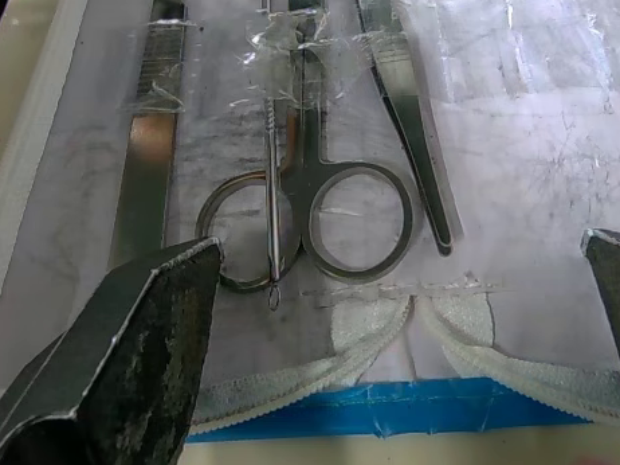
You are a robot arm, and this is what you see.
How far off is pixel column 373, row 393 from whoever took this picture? 0.091 meters
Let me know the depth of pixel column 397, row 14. 0.129 meters
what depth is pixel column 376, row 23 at 0.127 meters
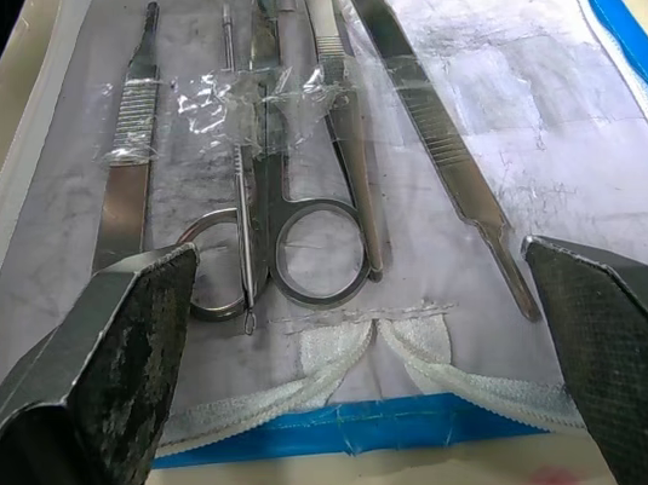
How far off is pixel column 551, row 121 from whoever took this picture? 0.118 meters
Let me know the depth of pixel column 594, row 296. 0.076 meters
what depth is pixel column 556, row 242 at 0.092 meters
